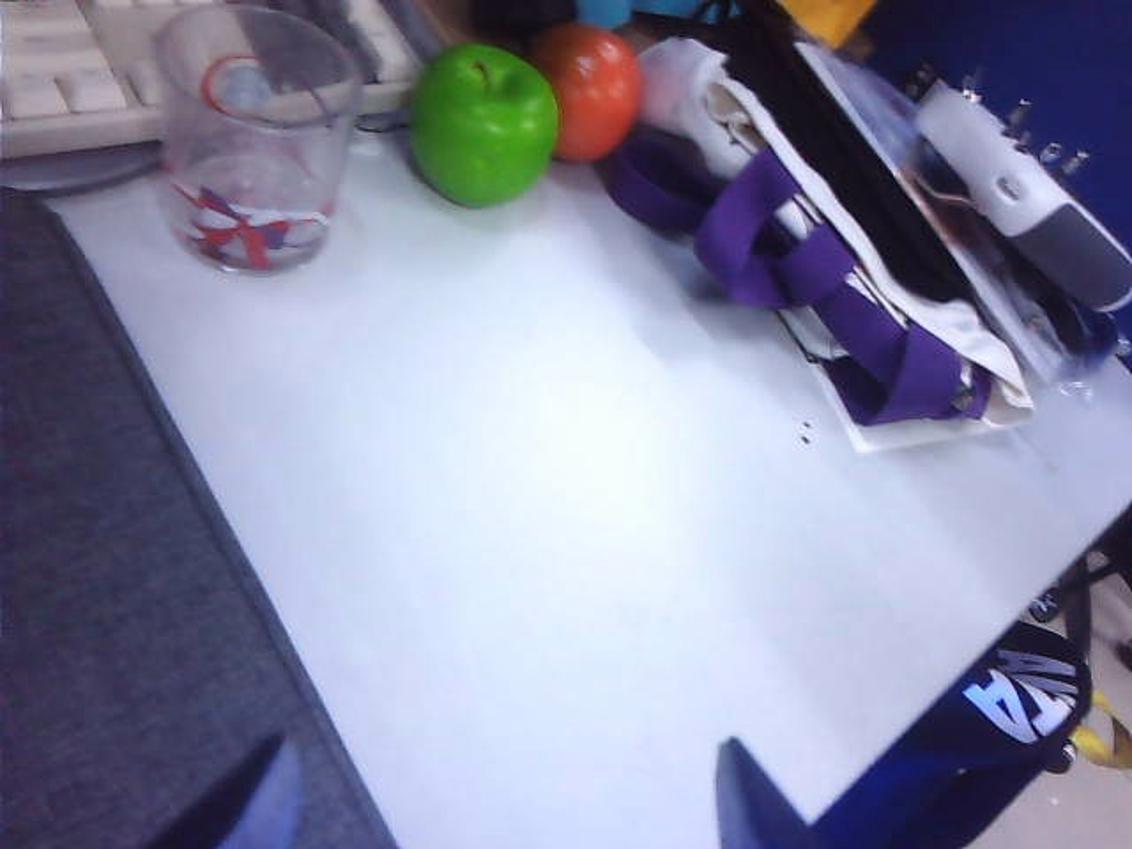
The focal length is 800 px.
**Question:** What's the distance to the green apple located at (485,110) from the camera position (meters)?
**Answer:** 0.41 meters

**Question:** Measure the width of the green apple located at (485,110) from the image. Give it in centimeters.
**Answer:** 8 centimeters

